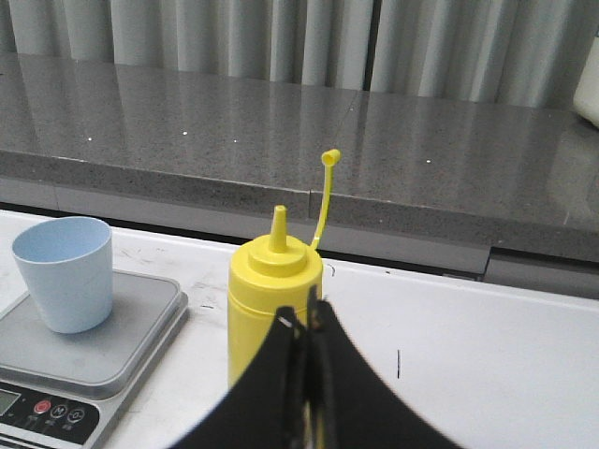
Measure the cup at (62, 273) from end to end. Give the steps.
True size: about 10.0 cm
Edges: (60, 218), (66, 332)
Apparent size = sqrt((66 - 60)^2 + (332 - 218)^2) = 114 px
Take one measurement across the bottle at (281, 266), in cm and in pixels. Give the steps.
True size: about 5.9 cm
Edges: (231, 260), (322, 272)
Apparent size = sqrt((322 - 231)^2 + (272 - 260)^2) = 92 px
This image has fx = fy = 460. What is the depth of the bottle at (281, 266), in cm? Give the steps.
Depth = focal length * true size / apparent size = 460 * 5.9 / 92 = 29.5 cm
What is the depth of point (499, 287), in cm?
57.3
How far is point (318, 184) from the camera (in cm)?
58.4
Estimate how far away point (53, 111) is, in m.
0.796
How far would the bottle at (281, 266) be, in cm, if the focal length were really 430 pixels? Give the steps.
Depth = focal length * true size / apparent size = 430 * 5.9 / 92 = 27.6 cm
